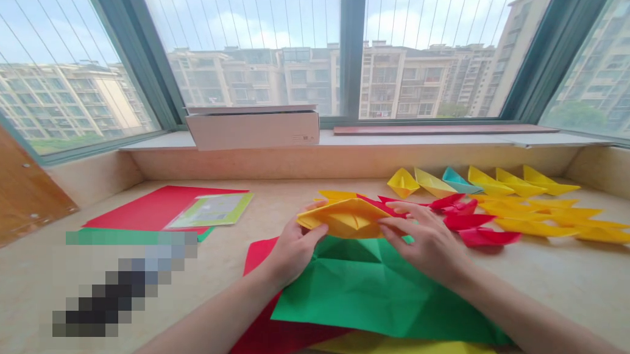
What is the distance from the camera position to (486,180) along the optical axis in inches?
21.61

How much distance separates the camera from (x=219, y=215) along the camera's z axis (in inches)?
20.22

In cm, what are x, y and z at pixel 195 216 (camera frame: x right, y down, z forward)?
(-29.3, 12.5, 52.1)

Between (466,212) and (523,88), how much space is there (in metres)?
0.827

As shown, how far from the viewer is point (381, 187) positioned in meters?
0.599

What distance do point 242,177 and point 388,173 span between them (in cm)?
51.0

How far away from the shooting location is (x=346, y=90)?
2.356 feet

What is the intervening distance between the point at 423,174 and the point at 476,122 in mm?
520

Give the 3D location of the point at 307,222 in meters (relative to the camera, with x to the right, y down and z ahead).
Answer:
(-0.011, 0.090, 0.309)

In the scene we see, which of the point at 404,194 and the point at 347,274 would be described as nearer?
the point at 347,274

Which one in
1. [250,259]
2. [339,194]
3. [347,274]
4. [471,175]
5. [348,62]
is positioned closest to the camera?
[347,274]

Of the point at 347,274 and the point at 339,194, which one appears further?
the point at 339,194

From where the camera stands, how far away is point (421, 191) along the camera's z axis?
1.908ft

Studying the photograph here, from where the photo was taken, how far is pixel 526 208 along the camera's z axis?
17.48 inches

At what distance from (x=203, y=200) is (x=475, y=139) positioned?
2.993 ft

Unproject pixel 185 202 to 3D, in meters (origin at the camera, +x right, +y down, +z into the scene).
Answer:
(-0.360, 0.092, 0.586)

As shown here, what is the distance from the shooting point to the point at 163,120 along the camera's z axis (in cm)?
82.3

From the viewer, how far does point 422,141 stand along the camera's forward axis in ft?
2.080

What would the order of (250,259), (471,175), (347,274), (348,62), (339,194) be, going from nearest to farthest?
(347,274) → (250,259) → (339,194) → (471,175) → (348,62)

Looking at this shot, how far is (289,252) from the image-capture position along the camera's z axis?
27.0cm

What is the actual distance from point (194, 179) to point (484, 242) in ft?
2.769

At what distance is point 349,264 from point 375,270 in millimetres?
41
